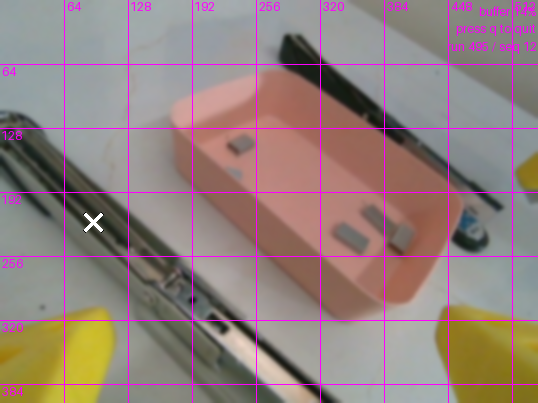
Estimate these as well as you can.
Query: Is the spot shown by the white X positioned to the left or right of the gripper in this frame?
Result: I'd say left.
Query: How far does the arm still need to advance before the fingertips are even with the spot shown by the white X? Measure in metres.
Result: 0.072m along the approach axis.
